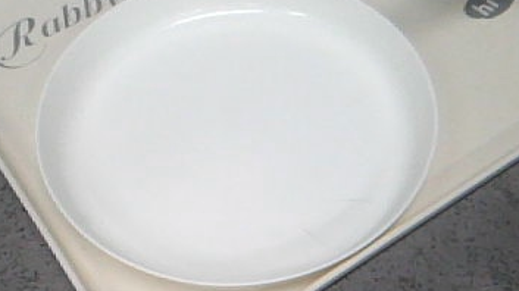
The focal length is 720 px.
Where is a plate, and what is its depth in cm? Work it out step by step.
Pixel: (237, 127)
Edge pixels: (37, 129), (435, 129)
Size in the image = 435 − 37 = 398 px
True size ≈ 18.3 cm
Distance = focal length × true size ÷ size in the image = 720 × 18.3 ÷ 398 = 33.1 cm
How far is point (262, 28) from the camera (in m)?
0.382
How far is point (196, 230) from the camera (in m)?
0.322
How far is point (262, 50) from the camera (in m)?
0.375
